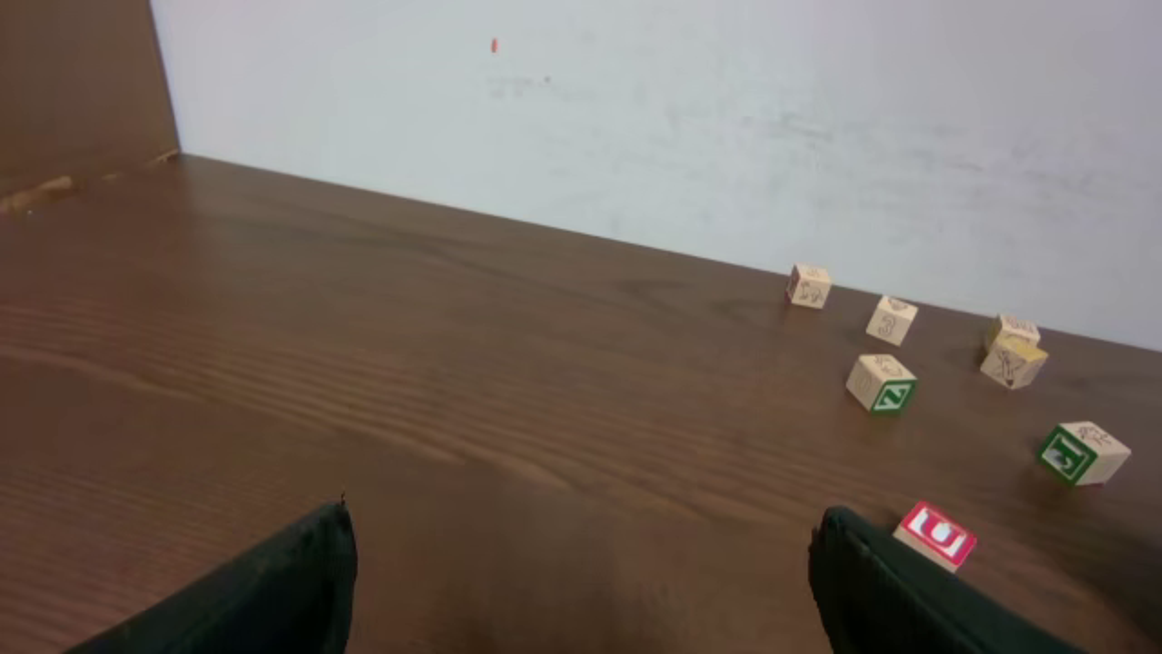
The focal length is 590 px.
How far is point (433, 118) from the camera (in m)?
0.58
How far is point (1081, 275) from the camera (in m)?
0.55
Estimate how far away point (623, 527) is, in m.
0.31
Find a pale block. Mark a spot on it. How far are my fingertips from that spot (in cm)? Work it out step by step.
Where the fingertips would meet: at (580, 536), depth ≈ 9.5 cm
Pale block: at (894, 317), depth ≈ 50.2 cm
Forward = object depth - fingertip depth = 50.2 - 9.5 = 40.7 cm
Right of the fingertips ≈ 26.4 cm
Down from the fingertips ≈ -4.3 cm
Distance = sqrt(forward^2 + right^2 + down^2) = sqrt(40.7^2 + 26.4^2 + (-4.3)^2) = 48.7 cm
